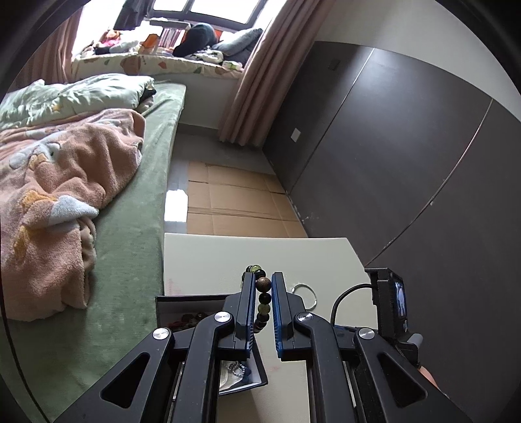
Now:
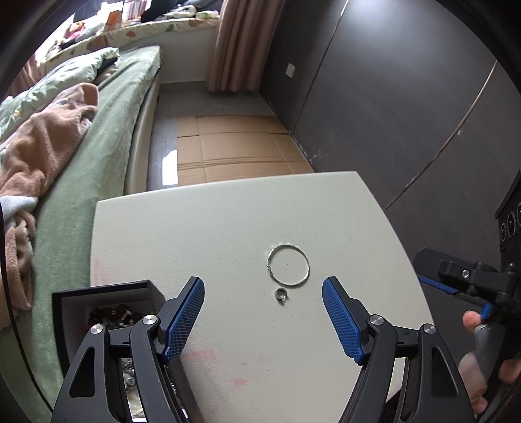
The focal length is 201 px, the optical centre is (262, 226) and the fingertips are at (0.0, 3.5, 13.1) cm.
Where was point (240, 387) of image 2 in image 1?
[275, 372]
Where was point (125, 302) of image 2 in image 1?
[204, 311]
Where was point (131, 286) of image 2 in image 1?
[213, 298]
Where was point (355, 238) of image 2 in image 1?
[344, 284]
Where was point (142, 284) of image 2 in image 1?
[222, 296]
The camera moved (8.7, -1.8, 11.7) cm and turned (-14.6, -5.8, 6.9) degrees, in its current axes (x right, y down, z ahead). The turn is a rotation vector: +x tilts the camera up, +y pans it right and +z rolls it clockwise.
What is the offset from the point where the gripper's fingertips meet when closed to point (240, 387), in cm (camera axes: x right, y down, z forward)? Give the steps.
Match in image 1: (275, 372)
Lens distortion: large, but it mostly cancels out here
Corrected for the turn = (275, 372) rotated by (14.6, 5.8, -6.9) degrees = (305, 303)
Parallax in y = 303 - 387 = -84 px
Pixels from centre = 303 - 226 = 77 px
Depth = (focal length * move down - pixels from centre * move ahead) / parallax = (201 * (-1.8) - 77 * 11.7) / (-84) = (-361.8 - 900.9) / (-84) = -1262.7 / (-84) = 15.0 cm
Right of the camera ~ -2.2 cm
Down from the camera ~ 15.8 cm
From the fingertips = (right, down, depth) - fingertips = (-2.2, 15.8, 15.0) - (0.0, 3.5, 13.1) = (-2.2, 12.3, 1.9) cm
Between the fingers? no
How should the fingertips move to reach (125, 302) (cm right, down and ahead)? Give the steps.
Match in image 1: (204, 311)
Lens distortion: too large to triangulate
Estimated depth ~ 13.1 cm
Right of the camera ~ -11.5 cm
Down from the camera ~ 6.4 cm
From the fingertips = (right, down, depth) - fingertips = (-11.5, 6.4, 13.1) - (0.0, 3.5, 13.1) = (-11.5, 2.9, 0.0) cm
Between the fingers? no
